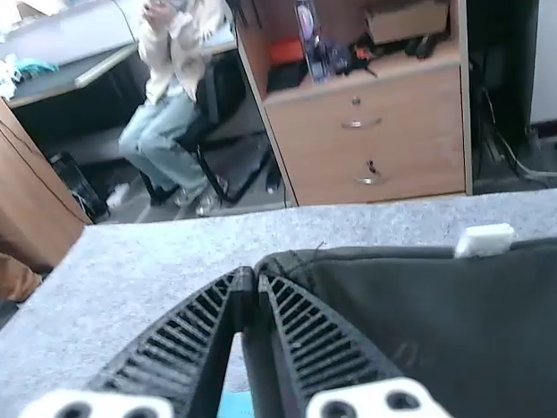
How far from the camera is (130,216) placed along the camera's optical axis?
6.494ft

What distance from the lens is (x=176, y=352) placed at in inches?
3.53

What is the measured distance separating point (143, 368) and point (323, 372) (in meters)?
0.04

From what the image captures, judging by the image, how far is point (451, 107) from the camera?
1057 millimetres

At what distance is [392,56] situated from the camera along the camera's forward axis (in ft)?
3.65

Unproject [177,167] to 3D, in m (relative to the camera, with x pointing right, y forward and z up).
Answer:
(-0.412, 1.650, 0.167)

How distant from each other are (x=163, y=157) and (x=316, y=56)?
2.438 ft

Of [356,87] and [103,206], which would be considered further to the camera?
[103,206]

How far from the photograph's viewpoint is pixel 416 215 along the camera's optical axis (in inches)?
16.57

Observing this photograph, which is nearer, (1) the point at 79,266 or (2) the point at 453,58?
(1) the point at 79,266

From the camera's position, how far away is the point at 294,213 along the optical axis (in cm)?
48.0

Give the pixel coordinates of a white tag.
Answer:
(485,240)

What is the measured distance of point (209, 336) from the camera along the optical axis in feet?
0.32

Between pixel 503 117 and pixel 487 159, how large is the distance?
0.498ft

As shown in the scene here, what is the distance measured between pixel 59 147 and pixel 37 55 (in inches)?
16.81

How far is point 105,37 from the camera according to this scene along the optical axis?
1.77 m

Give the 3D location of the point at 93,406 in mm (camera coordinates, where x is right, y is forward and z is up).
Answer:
(-32, 71, -34)

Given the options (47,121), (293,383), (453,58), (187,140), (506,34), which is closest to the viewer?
(293,383)
